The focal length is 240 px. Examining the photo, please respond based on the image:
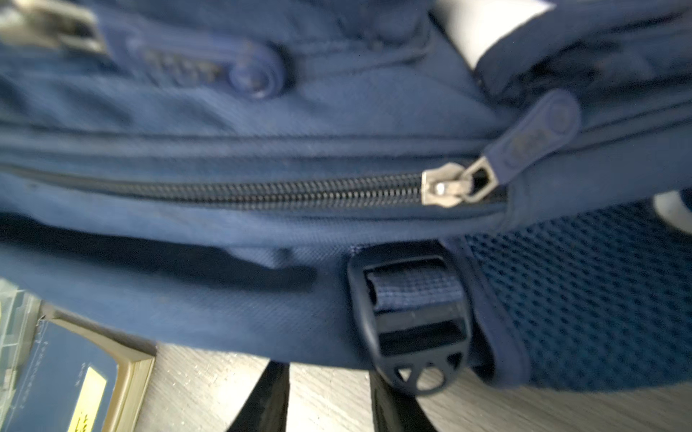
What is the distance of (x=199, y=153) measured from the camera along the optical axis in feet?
0.197

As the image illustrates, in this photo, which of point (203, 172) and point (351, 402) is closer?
point (203, 172)

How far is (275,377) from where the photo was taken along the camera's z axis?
0.072m

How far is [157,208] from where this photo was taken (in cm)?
6.2

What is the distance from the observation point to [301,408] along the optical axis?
15.3 centimetres

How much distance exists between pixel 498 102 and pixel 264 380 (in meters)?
0.100

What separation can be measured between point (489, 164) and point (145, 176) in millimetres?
87

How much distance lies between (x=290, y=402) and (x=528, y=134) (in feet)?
0.584

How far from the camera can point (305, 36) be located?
55 mm

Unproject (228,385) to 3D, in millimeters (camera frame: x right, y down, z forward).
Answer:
(-72, 109, 168)

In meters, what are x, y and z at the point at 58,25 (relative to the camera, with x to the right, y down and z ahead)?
(-0.056, -0.037, 0.049)

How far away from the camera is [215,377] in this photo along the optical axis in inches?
6.79

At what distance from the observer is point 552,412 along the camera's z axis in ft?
0.399

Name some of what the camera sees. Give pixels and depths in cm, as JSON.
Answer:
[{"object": "zip slider", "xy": [441, 187], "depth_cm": 6.4}]

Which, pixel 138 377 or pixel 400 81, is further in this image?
pixel 138 377

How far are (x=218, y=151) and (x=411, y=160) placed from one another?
0.049 meters

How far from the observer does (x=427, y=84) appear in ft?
0.204

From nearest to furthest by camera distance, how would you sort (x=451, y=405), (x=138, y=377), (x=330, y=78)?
1. (x=330, y=78)
2. (x=451, y=405)
3. (x=138, y=377)
